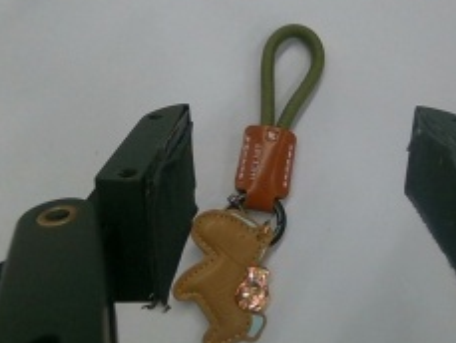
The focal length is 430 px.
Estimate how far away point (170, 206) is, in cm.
8.9
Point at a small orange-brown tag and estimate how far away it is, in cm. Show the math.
Position in the image: (267, 152)
Edge pixels: (258, 208), (271, 127)
Apparent size = sqrt((271 - 258)**2 + (208 - 127)**2) = 82 px
Real size ~ 3.9 cm
Depth = focal length * real size / apparent size = 430 * 3.9 / 82 = 20.5 cm
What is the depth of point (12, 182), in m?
0.197
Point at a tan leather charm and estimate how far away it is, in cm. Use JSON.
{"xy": [231, 240], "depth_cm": 18.4}
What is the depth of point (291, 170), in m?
0.203
